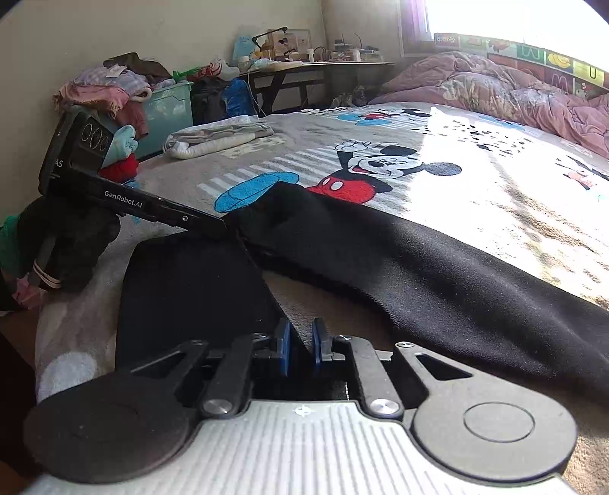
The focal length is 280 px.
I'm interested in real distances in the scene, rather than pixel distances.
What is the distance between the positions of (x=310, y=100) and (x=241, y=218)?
2073 mm

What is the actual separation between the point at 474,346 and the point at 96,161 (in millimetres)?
342

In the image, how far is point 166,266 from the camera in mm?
201

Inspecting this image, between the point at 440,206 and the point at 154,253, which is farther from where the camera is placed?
the point at 440,206

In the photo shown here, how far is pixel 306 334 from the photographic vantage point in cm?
15.0

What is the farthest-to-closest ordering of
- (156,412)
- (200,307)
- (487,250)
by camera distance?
1. (487,250)
2. (200,307)
3. (156,412)

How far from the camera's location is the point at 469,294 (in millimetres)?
165

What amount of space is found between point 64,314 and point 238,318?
0.667ft

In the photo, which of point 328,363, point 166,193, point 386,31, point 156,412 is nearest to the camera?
point 156,412

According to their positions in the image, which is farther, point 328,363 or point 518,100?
point 518,100

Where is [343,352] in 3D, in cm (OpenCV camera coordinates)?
(1.5, 3.3, 9.3)

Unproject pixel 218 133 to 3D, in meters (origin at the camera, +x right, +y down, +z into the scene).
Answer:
(-0.182, -0.274, 0.567)

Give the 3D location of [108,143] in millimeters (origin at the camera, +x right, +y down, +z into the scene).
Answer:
(-195, -115, 222)

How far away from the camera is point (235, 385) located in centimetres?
6.5

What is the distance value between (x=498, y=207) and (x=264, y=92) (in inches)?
58.63

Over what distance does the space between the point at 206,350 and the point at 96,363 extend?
15.5 centimetres

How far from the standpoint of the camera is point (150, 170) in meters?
0.516

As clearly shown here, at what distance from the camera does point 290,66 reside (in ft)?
3.655

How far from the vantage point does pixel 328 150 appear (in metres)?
0.481

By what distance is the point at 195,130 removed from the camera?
1.827 ft

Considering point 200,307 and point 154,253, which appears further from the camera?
point 154,253

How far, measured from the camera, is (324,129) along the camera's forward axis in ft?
2.086

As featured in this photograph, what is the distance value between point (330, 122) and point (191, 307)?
683 mm
